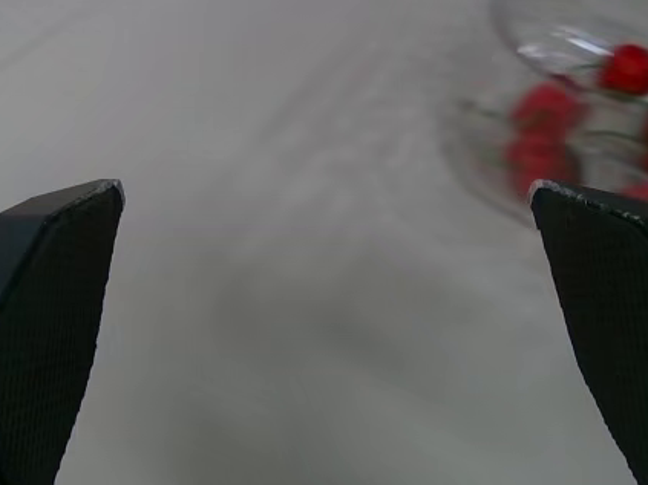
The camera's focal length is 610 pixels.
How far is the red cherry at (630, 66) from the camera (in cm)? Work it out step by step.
Actual size ≈ 2.6 cm
Opposite edges: (625, 92), (636, 44)
Size in the image = √((636 − 625)² + (92 − 44)²) = 49 px
Depth = focal length × actual size / size in the image = 610 × 2.6 / 49 = 32.4 cm
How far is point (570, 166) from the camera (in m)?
0.28
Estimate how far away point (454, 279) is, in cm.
23.4
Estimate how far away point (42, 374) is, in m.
0.07
